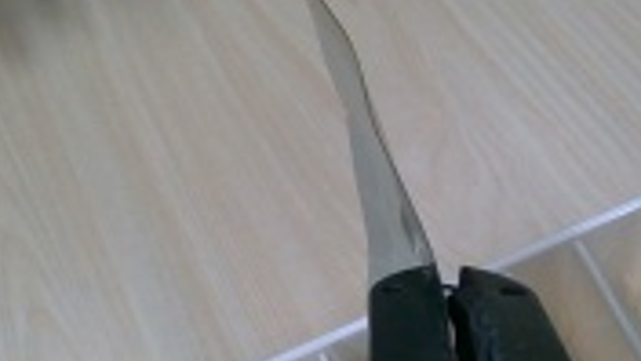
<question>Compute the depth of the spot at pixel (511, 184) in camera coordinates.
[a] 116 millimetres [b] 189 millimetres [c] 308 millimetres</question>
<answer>c</answer>
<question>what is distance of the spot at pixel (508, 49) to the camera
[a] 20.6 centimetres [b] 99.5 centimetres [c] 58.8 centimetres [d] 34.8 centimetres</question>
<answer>d</answer>
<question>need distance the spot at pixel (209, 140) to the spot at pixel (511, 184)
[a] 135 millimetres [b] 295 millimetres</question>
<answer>a</answer>
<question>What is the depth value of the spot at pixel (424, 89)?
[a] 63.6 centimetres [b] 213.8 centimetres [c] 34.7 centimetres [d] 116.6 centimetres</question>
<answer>c</answer>
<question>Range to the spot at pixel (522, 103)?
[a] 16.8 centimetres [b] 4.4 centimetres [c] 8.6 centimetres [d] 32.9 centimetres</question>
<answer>d</answer>
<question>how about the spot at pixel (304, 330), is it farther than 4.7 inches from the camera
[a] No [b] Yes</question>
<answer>b</answer>
